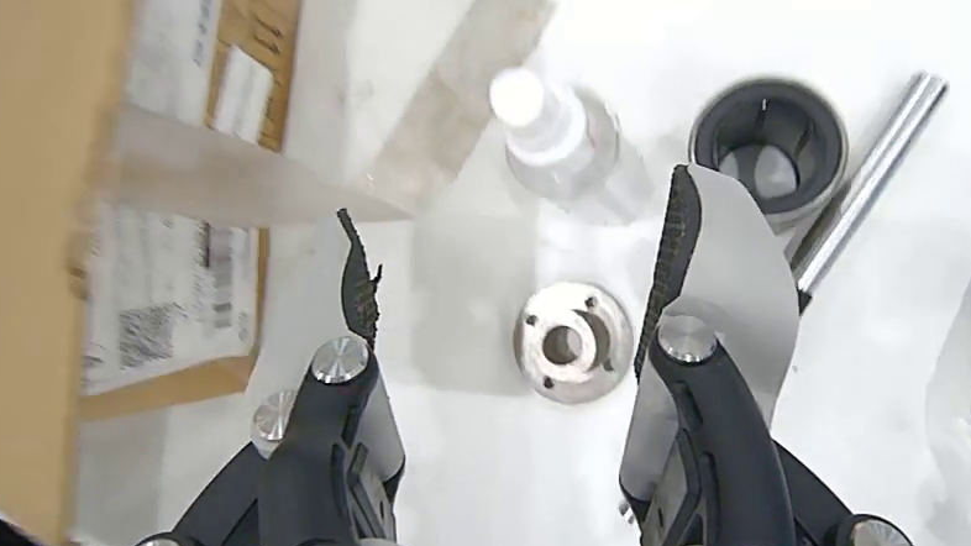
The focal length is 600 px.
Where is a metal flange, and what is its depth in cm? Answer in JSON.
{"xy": [572, 337], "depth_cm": 27.9}
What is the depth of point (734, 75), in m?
0.272
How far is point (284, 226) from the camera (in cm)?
32.7
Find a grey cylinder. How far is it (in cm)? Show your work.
Location: (775, 145)
Opposite edges: (717, 96), (836, 195)
Apparent size = sqrt((836 - 717)^2 + (195 - 96)^2) = 155 px
Actual size ≈ 5.2 cm
Distance from the camera = focal length * actual size / apparent size = 600 * 5.2 / 155 = 20.1 cm
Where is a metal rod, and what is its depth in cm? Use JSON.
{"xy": [871, 183], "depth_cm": 23.9}
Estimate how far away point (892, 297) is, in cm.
24.1
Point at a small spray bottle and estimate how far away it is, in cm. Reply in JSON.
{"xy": [557, 140], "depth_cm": 17.0}
